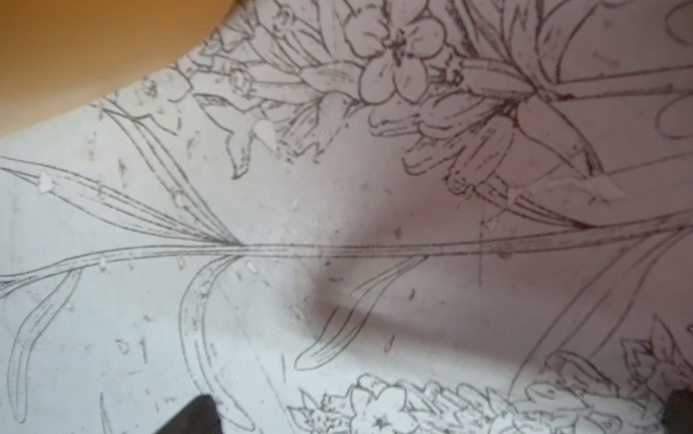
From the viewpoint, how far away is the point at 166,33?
0.086 metres

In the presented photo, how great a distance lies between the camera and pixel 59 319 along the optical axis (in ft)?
0.523

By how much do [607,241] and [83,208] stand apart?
0.133 m

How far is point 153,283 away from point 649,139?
0.416 ft

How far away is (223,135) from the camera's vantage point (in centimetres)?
11.5

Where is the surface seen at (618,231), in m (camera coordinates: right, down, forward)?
(0.054, 0.003, 0.083)

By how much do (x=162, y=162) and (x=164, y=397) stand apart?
0.218ft

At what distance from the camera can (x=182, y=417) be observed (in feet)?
0.323

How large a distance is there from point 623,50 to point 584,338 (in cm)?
5.6

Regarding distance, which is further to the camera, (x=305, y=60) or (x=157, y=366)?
(x=157, y=366)

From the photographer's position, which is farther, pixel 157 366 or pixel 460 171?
pixel 157 366

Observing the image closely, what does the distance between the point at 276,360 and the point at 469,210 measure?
0.216 ft

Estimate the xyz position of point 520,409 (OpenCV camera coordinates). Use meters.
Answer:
(0.041, 0.041, 0.106)

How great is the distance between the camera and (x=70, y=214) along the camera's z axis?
144mm

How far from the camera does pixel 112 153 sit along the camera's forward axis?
5.15 inches

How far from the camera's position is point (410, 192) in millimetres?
100

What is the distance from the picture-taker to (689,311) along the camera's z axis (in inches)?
3.24

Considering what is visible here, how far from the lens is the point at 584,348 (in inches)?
3.71

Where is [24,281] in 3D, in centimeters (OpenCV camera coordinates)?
(-9.1, 1.6, 16.0)

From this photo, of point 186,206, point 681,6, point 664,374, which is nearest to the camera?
point 681,6

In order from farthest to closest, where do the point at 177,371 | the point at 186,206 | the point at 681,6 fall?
the point at 177,371 > the point at 186,206 > the point at 681,6

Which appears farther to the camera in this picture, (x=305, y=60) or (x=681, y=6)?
(x=305, y=60)

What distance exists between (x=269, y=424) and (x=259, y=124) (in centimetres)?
7.8
